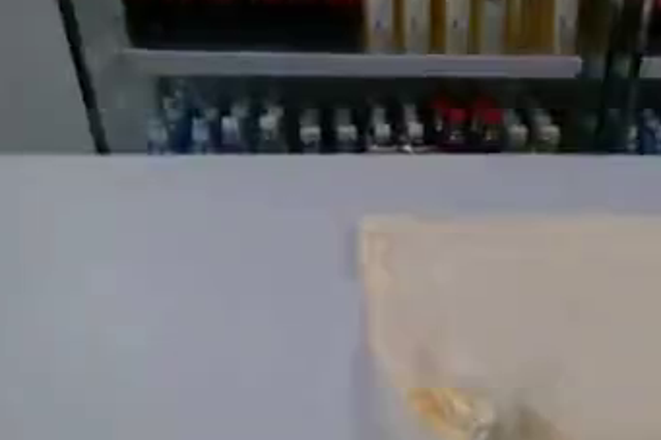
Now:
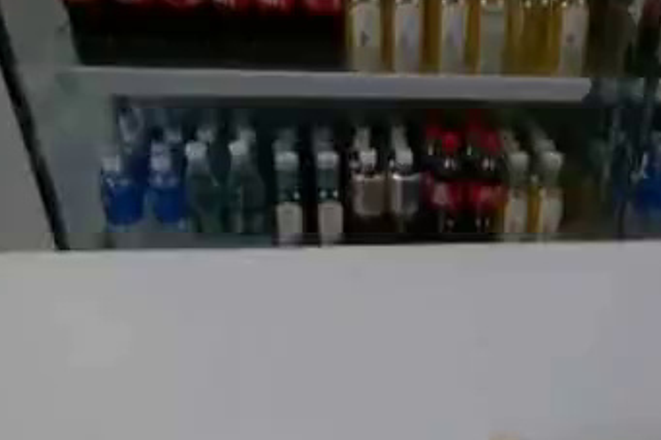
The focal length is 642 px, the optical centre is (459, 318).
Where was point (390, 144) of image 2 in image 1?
[403, 119]
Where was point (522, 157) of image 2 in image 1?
[521, 131]
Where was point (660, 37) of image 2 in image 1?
[641, 19]
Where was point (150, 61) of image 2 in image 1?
[193, 44]
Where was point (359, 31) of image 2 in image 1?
[374, 18]
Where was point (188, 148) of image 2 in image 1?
[224, 122]
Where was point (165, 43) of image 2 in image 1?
[206, 29]
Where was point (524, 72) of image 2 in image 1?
[521, 52]
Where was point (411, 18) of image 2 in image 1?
[420, 4]
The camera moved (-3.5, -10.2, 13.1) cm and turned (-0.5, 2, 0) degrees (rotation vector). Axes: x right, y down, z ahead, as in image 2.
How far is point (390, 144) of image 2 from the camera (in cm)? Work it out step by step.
Match in image 1: (403, 119)
Lens distortion: small
Without the rotation = (403, 119) rotated by (0.5, -2, 0) degrees = (380, 112)
Parallax in y = 112 - 144 = -32 px
Pixels from centre = 112 - 318 = -206 px
Depth = (focal length · move down - pixels from centre · move ahead) / parallax = (642 · (-10.2) - (-206) · 13.1) / (-32) = (-6548.4 - (-2698.6)) / (-32) = -3849.8 / (-32) = 120.3 cm
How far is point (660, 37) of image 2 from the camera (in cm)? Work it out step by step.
Match in image 1: (641, 19)
Lens distortion: small
Without the rotation = (641, 19) rotated by (0.5, -2, 0) degrees = (618, 15)
Parallax in x = 618 - 660 = -42 px
Pixels from centre = 618 - 459 = 159 px
Depth = (focal length · move right - pixels from centre · move ahead) / parallax = (642 · (-3.5) - 159 · 13.1) / (-42) = (-2247 - 2082.9) / (-42) = -4329.9 / (-42) = 103.1 cm
